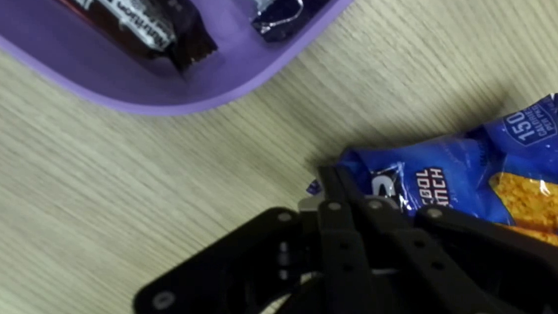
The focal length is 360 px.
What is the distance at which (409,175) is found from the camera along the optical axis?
0.16 meters

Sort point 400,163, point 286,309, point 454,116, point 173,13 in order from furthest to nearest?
point 454,116
point 400,163
point 173,13
point 286,309

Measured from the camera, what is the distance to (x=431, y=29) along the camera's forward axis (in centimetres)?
16.7

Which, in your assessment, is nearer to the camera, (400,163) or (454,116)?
(400,163)

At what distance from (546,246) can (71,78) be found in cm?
15.9

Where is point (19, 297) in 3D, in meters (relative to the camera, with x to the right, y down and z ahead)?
(-0.142, 0.077, 0.194)

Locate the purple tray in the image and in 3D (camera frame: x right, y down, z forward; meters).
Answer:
[167, 108], at (-0.041, -0.018, 0.133)

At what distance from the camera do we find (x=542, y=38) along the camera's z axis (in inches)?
6.91

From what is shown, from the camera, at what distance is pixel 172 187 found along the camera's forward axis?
0.18 m

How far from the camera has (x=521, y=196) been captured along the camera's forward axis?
0.517ft

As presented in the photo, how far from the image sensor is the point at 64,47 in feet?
0.43

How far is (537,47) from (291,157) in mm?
129

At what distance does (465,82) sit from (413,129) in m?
0.03

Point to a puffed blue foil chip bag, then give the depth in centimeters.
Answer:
[465, 176], 16.1 centimeters

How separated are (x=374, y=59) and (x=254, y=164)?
0.249ft

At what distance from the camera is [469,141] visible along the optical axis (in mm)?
170

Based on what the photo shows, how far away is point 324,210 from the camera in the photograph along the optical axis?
12.6 cm

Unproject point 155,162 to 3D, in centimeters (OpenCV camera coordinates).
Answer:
(-6.0, 0.3, 17.4)

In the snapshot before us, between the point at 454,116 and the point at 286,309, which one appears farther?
the point at 454,116
